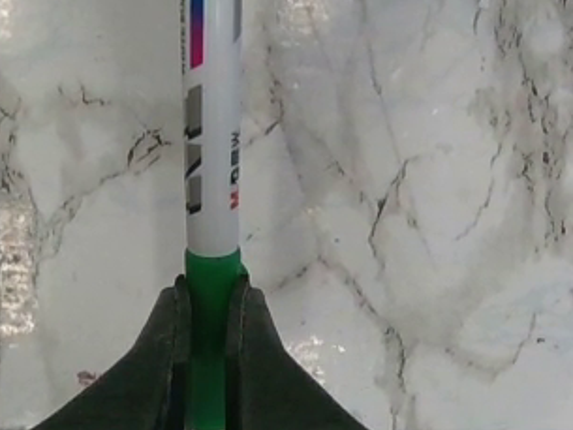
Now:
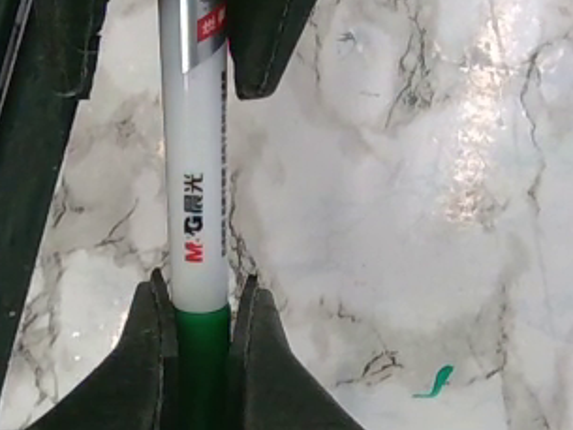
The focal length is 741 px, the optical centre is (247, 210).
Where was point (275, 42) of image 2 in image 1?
moved
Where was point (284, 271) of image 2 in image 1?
[10, 65]
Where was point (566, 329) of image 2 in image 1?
[342, 59]
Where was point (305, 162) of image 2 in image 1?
out of view
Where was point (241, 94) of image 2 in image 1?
moved
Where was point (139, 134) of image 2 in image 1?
out of view
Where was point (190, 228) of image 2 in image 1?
moved
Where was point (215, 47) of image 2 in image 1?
moved
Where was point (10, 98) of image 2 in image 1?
out of view
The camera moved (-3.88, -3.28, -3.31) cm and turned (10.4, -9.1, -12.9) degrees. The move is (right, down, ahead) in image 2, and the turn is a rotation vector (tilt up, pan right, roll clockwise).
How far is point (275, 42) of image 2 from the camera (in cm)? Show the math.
In image 1: it moved, so can't triangulate
Depth ~ 10.9 cm
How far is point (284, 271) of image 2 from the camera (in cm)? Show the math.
In image 1: (10, 65)
Lens distortion: small
With the camera's turn undone = (10, 65) rotated by (-10.4, 9.1, 12.9) degrees = (159, 170)
Disparity in x = 159 - 284 = -125 px
Pixels from centre = 159 - 247 = -88 px
Depth = (focal length * move right - pixels from centre * move ahead) / disparity = (741 * (-3.88) - (-88) * (-3.31)) / (-125) = (-2875.08 - 291.28) / (-125) = -3166.36 / (-125) = 25.3 cm
